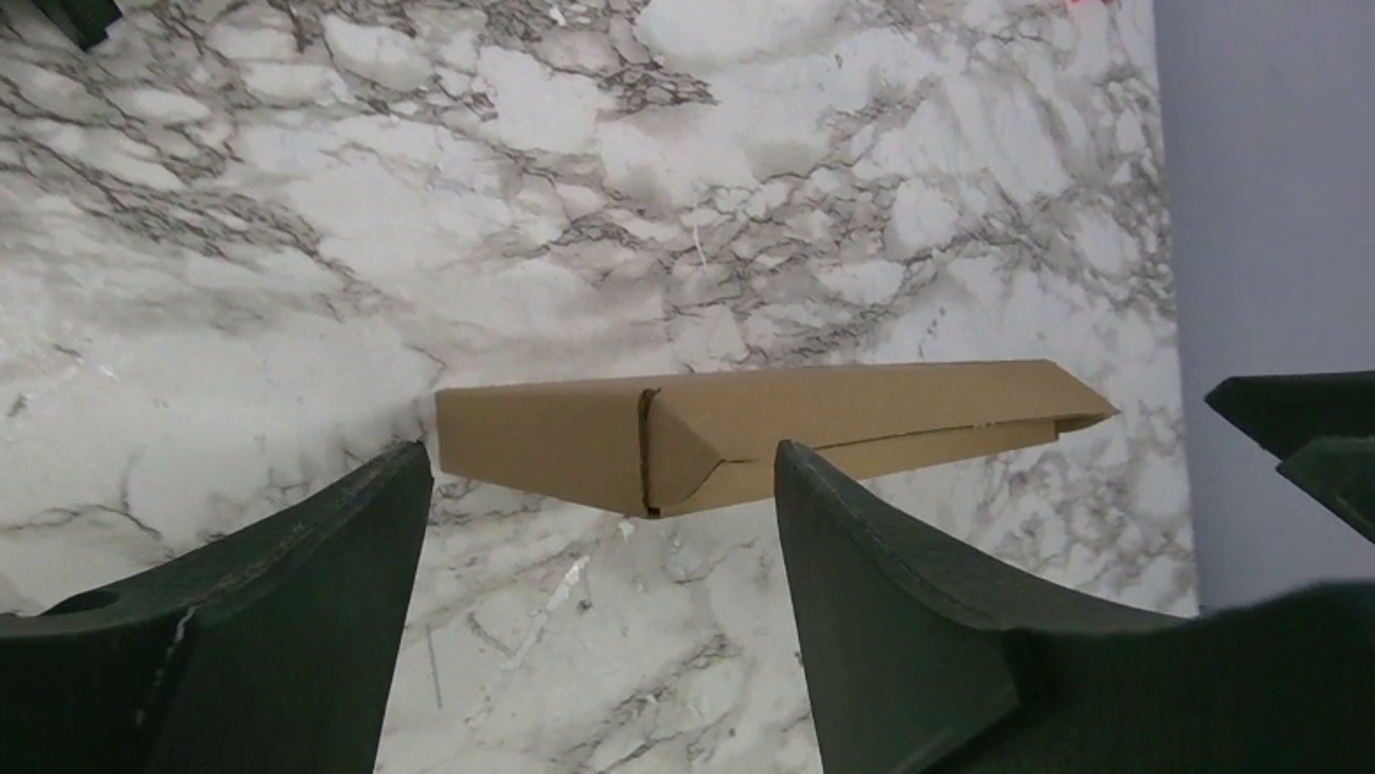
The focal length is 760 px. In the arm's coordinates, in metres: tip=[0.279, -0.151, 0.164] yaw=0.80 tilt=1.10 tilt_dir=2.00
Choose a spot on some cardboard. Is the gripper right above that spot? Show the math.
Cardboard: at (642, 447)
Going straight down, the gripper lands at: (367, 452)
Offset right in the image ≈ 0.025 m
Offset up in the image ≈ 0.002 m
Image right, in the arm's axes = (cos(yaw), sin(yaw)) = (cos(0.80), sin(0.80)) = (0.697, 0.717)
Image up, in the arm's axes = (-sin(yaw), cos(yaw)) = (-0.717, 0.697)
Move = offset right * image right + offset up * image up = 0.025 * (0.697, 0.717) + 0.002 * (-0.717, 0.697) = (0.016, 0.019) m
Goal = tip + move = (0.279, -0.151) + (0.016, 0.019) = (0.295, -0.132) m
Distance to move = sqrt(0.016^2 + 0.019^2) = 0.025 m
Lined up (within 0.02 m)? 0.025 >= 0.02, so no
